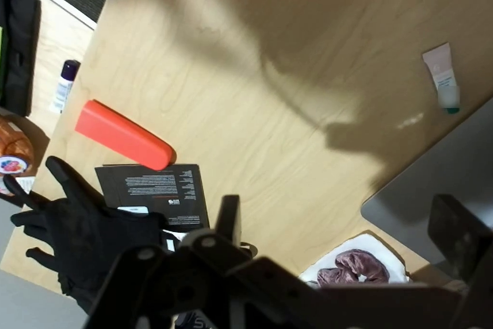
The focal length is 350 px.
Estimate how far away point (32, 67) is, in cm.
45.0
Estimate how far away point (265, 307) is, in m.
0.083
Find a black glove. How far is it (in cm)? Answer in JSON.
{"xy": [101, 235], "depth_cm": 46.1}
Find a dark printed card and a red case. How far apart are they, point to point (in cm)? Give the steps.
Dark printed card: pixel (154, 187), depth ≈ 44.6 cm
Red case: pixel (126, 135), depth ≈ 39.4 cm
Offset across the image ≈ 6.2 cm
Depth offset = 44.6 − 39.4 = 5.2 cm
Total distance = √(offset across the image² + depth offset²) = √(6.2² + 5.2²) = 8.1 cm
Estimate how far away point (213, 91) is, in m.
0.374
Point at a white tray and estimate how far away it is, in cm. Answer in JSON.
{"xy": [381, 248], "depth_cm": 47.7}
